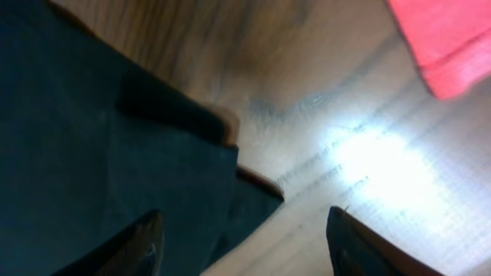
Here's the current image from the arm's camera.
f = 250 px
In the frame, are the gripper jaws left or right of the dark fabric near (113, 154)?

right

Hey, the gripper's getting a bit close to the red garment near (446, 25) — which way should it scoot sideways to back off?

left

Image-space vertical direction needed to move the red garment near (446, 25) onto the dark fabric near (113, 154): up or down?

down

